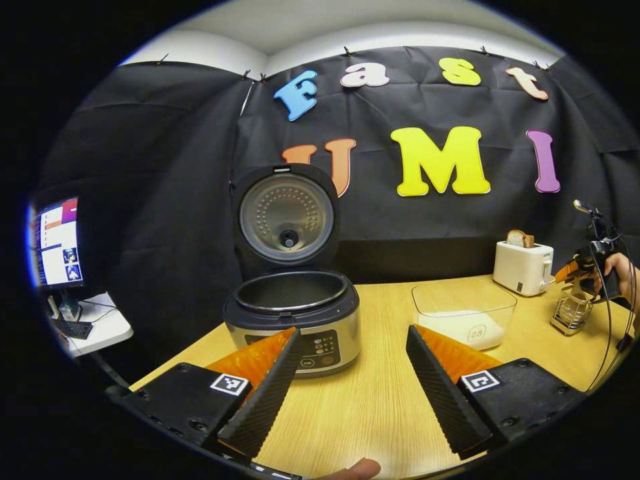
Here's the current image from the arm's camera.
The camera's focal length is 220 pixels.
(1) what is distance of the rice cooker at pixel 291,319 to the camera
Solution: Approximately 23.4 centimetres.
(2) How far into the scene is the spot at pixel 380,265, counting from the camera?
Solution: 73.3 centimetres from the camera.
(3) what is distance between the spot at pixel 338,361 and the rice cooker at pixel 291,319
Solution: About 9.2 centimetres, straight-line.
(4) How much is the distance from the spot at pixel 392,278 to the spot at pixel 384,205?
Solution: Just about 30.3 centimetres.
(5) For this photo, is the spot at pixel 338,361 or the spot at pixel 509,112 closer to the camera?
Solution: The spot at pixel 338,361, by the look of it.
